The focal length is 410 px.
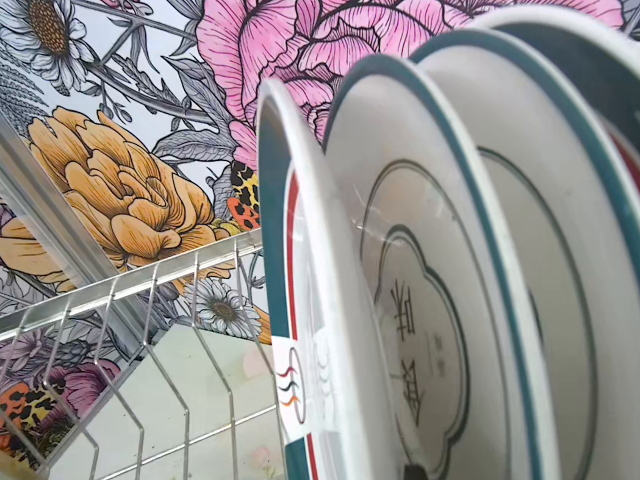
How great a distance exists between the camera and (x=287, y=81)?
13.99 inches

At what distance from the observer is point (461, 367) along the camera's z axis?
12.0cm

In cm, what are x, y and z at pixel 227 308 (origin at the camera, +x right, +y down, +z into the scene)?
(-12.8, 9.7, 63.1)

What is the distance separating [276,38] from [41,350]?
54.6cm

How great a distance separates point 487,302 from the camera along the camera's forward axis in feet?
0.267

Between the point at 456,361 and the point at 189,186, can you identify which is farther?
the point at 189,186

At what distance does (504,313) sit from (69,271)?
2.310 ft

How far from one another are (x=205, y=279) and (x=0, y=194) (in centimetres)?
25.7

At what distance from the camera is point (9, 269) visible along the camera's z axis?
605 mm

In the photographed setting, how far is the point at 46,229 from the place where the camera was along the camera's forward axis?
2.050 ft

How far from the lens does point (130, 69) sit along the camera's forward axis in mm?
429

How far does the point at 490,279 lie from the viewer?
7.6 cm

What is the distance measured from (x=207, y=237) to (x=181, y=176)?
3.27 inches

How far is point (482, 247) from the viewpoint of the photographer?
0.255 feet

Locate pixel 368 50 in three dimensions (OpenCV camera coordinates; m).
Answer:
(0.038, -0.131, 0.308)

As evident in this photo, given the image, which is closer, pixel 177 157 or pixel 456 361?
pixel 456 361

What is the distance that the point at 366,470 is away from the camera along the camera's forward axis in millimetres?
66

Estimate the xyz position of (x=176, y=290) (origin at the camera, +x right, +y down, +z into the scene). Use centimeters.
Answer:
(-20.7, 7.2, 65.9)

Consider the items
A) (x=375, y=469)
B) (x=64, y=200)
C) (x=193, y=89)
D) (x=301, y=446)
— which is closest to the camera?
(x=375, y=469)

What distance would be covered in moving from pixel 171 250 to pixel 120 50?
0.250 meters

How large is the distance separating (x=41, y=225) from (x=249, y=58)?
421 millimetres

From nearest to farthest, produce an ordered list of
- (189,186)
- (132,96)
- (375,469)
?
(375,469) → (132,96) → (189,186)

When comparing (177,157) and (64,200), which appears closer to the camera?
(177,157)
